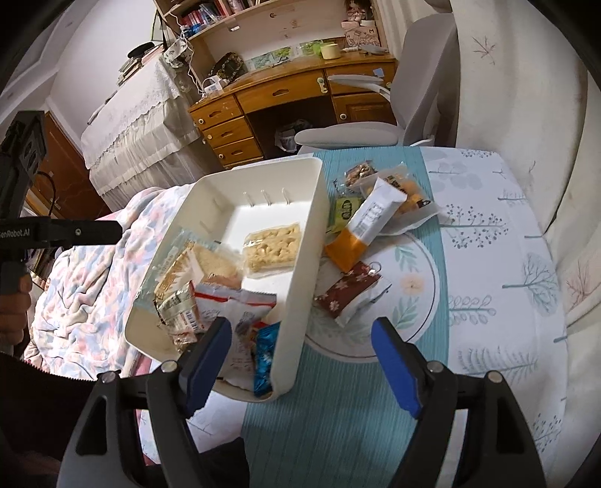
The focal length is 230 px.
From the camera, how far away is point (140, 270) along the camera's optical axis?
633 millimetres

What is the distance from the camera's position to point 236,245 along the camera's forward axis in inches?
15.07

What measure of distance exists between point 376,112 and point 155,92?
1.325 m

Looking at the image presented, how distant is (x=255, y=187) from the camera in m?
0.384

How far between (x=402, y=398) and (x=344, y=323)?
0.590 feet

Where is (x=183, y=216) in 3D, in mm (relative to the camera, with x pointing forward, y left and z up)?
(358, 204, 74)

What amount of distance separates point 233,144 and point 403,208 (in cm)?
130.0

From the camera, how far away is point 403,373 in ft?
0.250

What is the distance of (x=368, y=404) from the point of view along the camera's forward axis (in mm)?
207

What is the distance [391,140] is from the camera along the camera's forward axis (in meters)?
0.417

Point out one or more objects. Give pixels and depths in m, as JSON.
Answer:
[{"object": "dark red floral packet", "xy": [349, 296], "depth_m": 0.264}, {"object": "green packet", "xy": [344, 211], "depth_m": 0.332}, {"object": "blue foil wrapper", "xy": [265, 356], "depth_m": 0.204}]

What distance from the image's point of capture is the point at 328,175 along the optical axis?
1.348ft

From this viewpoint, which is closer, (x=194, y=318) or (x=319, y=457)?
(x=319, y=457)

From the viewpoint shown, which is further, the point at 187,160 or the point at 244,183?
the point at 187,160

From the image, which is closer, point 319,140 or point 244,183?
point 244,183

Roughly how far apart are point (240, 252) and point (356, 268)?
19.0 centimetres

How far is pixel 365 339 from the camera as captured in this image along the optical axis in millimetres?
247

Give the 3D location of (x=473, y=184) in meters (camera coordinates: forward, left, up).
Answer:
(0.309, -0.302, 0.132)
